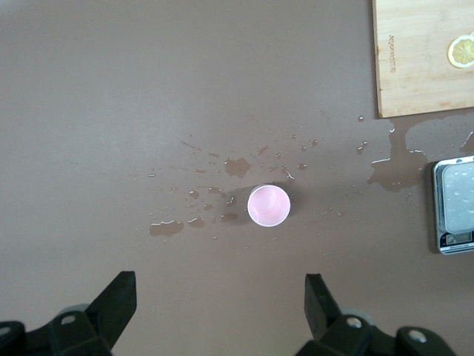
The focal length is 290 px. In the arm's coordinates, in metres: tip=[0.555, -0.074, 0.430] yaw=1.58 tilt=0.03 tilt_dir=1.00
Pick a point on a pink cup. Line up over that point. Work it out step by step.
Pink cup: pixel (269, 202)
Where the gripper would land: (229, 189)
Error right in the image ≈ 0.079 m
Error up in the image ≈ -0.023 m
Image right, in the arm's axes = (cos(yaw), sin(yaw)) = (cos(1.58), sin(1.58)) = (-0.009, 1.000)
Image up, in the arm's axes = (-sin(yaw), cos(yaw)) = (-1.000, -0.009)
Move = error right × image right + error up × image up = 0.079 × (-0.009, 1.000) + (-0.023) × (-1.000, -0.009) = (0.022, 0.079) m
Goal = tip + move = (0.555, -0.074) + (0.022, 0.079) = (0.577, 0.005) m
Length of the move = √(0.022² + 0.079²) = 0.082 m
Already lined up (within 0.02 m)? 0.082 ≥ 0.02, so no
